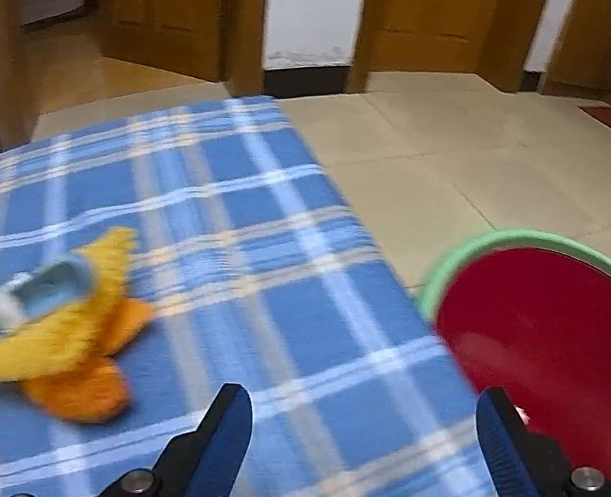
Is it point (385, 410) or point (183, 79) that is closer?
point (385, 410)

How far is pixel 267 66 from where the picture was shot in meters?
1.529

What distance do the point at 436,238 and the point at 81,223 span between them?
0.999 meters

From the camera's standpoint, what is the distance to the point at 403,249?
1.091m

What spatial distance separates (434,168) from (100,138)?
1.210m

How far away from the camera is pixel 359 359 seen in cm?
20.4

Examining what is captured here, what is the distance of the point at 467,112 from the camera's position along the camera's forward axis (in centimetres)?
173.4

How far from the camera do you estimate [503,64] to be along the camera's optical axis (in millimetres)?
1967

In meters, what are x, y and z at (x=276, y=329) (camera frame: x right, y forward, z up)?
(-0.014, 0.213, -0.039)

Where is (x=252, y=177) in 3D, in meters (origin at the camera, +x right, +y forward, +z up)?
(-0.036, 0.298, 0.048)

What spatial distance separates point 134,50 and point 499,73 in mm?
1807

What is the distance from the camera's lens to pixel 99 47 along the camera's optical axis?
6.849 feet

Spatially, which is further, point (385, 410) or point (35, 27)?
point (35, 27)

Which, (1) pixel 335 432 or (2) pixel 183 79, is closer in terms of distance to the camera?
(1) pixel 335 432

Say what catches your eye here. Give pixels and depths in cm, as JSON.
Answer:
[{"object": "blue plaid table", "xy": [244, 248], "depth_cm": 25.1}, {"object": "small bottle", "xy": [37, 294], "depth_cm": 16.7}]

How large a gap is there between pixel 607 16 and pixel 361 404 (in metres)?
2.641

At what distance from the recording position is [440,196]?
1273 millimetres

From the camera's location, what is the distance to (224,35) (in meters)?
1.568
